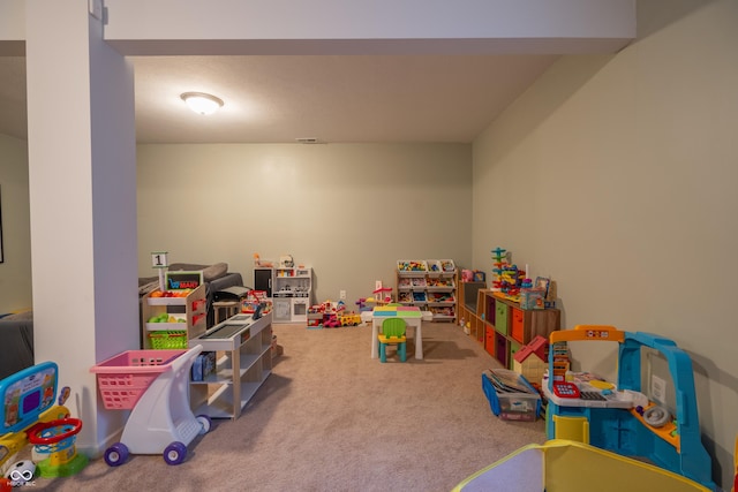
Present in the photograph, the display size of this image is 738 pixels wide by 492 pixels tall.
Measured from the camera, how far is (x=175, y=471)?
172 centimetres

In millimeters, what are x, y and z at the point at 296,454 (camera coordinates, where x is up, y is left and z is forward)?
(-1182, 408, 1848)

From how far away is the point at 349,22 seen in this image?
6.33 feet

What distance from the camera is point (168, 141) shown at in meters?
5.11

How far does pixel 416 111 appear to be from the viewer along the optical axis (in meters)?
3.92

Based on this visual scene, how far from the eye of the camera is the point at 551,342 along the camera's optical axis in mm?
1750

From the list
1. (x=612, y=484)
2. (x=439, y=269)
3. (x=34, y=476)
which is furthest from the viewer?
(x=439, y=269)

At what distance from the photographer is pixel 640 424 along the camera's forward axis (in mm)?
1631

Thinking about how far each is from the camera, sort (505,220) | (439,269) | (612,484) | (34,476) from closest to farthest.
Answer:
(612,484) < (34,476) < (505,220) < (439,269)

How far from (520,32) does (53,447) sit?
11.2 feet

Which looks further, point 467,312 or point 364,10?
point 467,312

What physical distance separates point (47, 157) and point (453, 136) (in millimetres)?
4523

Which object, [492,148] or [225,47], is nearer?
[225,47]

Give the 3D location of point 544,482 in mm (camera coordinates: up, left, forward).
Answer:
(-571, -425, 788)

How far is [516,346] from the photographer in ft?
9.51

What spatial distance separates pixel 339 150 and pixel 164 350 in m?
3.94

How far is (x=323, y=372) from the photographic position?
9.88 ft

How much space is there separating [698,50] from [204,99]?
3.85m

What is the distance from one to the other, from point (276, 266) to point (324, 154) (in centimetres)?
194

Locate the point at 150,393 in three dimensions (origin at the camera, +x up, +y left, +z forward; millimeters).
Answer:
(-813, 1203, 1796)

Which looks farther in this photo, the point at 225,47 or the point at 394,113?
the point at 394,113

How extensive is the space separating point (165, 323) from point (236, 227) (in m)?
3.17

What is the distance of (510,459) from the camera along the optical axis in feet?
2.44
